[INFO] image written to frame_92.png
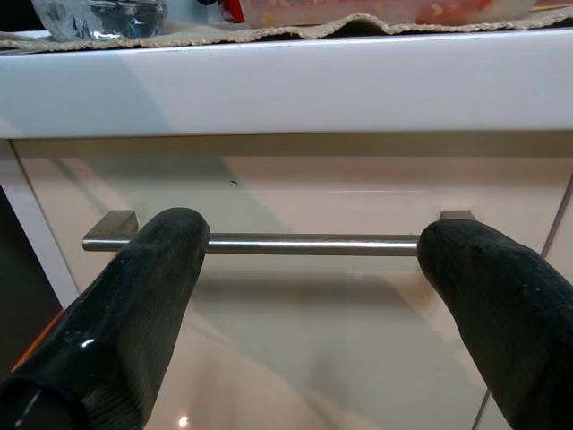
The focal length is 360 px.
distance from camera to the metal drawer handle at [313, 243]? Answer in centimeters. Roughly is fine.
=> 17 centimetres
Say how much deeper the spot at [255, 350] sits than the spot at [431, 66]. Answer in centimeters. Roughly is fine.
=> 12 centimetres
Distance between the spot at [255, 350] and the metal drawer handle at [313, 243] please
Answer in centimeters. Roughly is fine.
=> 12 centimetres
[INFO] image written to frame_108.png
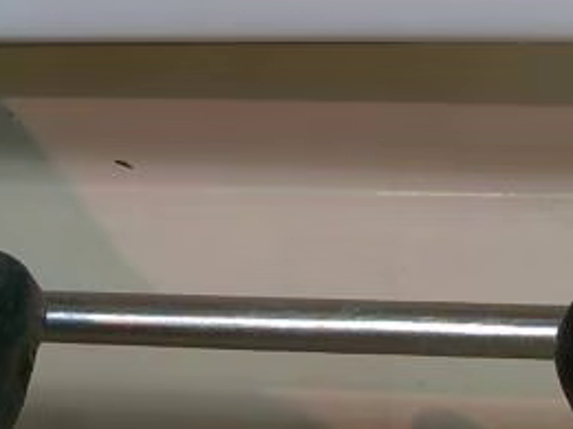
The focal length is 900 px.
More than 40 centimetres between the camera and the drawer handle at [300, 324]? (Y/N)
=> N
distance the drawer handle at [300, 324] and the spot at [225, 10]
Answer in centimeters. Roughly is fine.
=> 6 centimetres
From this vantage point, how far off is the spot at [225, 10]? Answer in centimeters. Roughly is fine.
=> 14 centimetres
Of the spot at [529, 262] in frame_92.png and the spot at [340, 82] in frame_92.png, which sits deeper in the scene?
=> the spot at [340, 82] in frame_92.png
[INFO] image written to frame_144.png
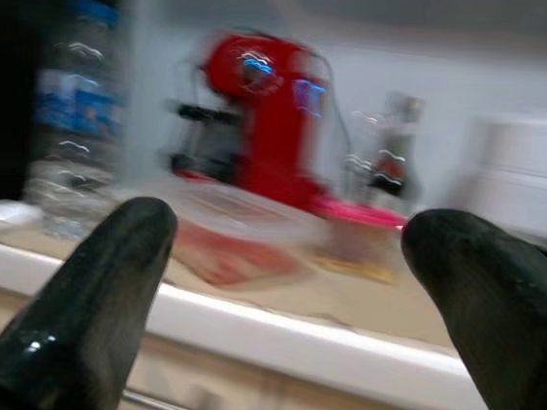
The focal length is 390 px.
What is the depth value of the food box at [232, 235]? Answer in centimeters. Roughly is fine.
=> 28 centimetres
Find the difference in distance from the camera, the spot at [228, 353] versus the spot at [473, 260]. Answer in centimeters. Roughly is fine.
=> 20 centimetres
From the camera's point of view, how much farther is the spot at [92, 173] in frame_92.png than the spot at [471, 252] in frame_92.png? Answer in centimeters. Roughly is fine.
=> 10 centimetres
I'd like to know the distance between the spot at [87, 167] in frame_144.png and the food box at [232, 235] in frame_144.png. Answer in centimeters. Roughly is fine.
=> 15 centimetres
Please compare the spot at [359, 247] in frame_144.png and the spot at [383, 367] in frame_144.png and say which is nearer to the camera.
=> the spot at [383, 367] in frame_144.png
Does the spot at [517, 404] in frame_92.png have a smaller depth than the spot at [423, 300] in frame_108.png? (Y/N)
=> Y
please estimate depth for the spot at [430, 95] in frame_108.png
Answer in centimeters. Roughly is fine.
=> 16 centimetres
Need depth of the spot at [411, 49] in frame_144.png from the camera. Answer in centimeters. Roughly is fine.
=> 80 centimetres
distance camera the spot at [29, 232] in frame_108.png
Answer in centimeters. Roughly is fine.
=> 18 centimetres
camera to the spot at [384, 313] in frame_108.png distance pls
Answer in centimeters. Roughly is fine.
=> 16 centimetres
